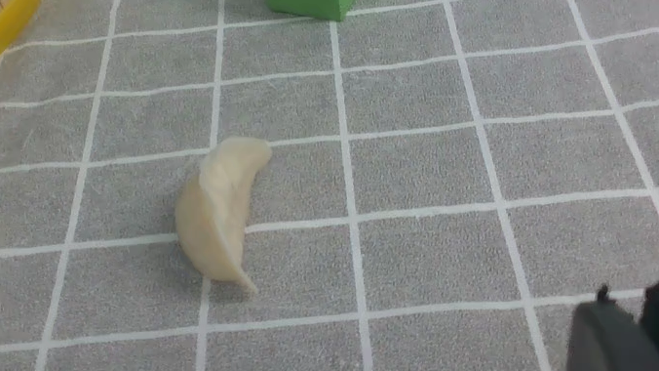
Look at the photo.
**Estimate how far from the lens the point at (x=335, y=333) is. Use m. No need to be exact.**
0.27 m

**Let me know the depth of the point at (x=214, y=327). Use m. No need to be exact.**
0.27 m

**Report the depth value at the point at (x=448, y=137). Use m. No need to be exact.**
0.32 m

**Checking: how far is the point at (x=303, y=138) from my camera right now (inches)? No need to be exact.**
13 in

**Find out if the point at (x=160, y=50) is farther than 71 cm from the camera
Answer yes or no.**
no

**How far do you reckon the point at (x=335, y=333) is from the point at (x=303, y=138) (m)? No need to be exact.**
0.09 m

